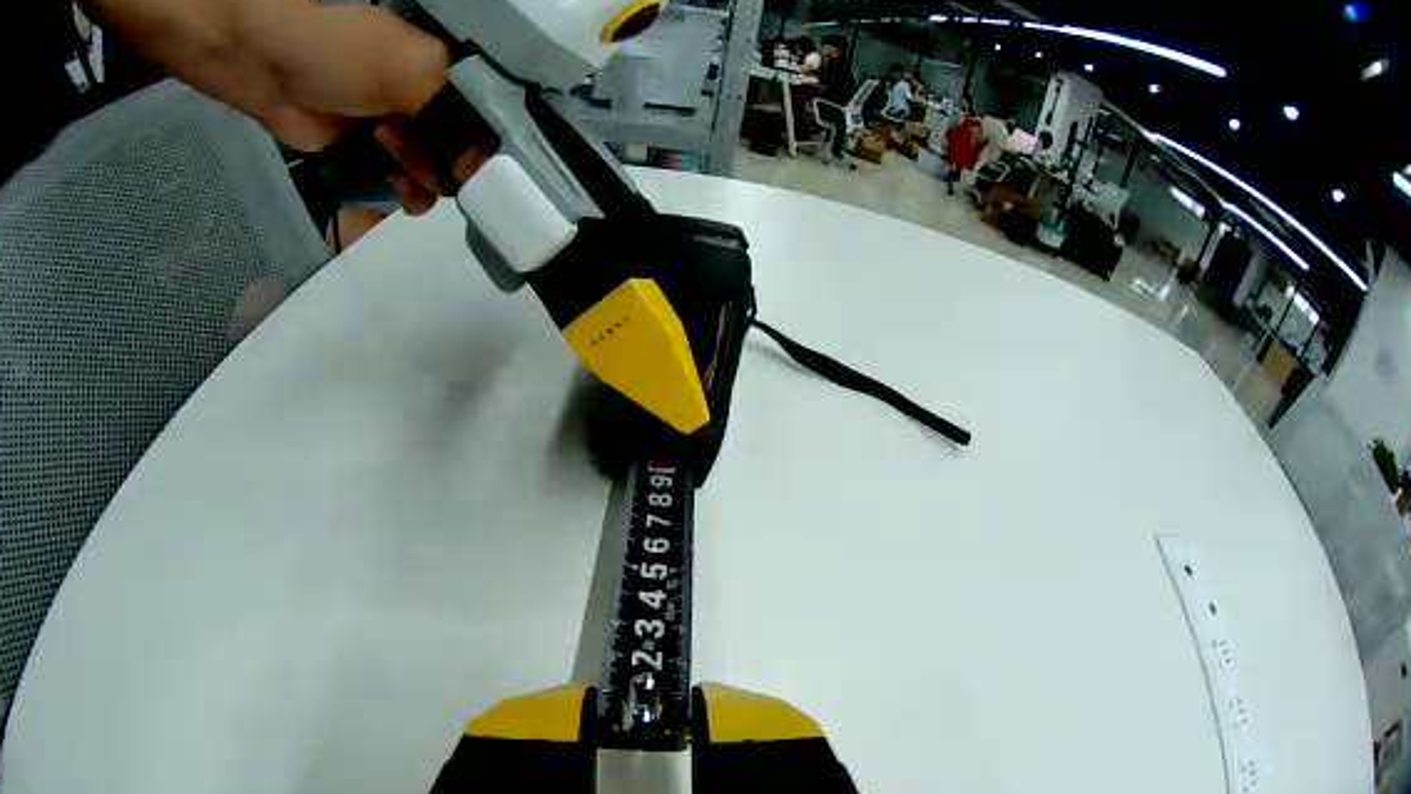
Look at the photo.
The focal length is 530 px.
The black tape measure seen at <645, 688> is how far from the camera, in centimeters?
Around 11.8 centimeters
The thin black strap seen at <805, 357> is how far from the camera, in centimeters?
Around 26.9 centimeters
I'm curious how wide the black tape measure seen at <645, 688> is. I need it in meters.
Around 0.020 meters
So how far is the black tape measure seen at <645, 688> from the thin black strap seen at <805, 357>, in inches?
Around 7.9 inches
